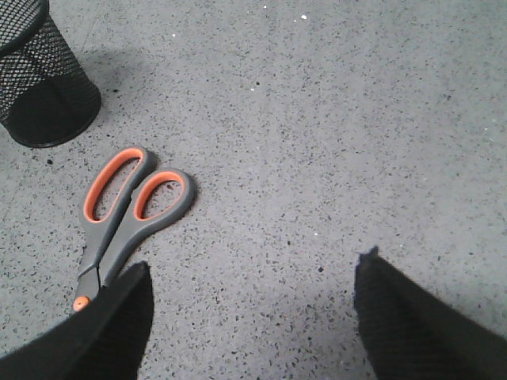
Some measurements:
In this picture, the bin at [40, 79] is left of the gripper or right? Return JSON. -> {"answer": "left"}
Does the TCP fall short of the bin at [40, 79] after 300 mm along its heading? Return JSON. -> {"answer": false}
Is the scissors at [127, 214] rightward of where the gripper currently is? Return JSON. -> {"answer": false}
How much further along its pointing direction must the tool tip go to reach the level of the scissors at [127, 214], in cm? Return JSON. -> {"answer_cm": 14.9}
